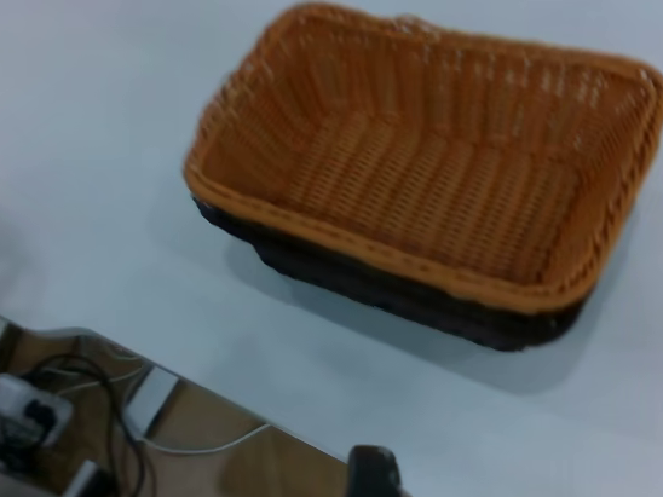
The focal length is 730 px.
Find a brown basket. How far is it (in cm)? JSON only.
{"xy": [430, 169], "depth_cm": 59.2}
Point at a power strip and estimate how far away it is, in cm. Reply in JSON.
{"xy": [18, 417], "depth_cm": 147.4}
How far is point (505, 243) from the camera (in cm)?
54.9
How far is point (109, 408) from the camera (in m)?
1.545
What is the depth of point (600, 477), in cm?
51.0
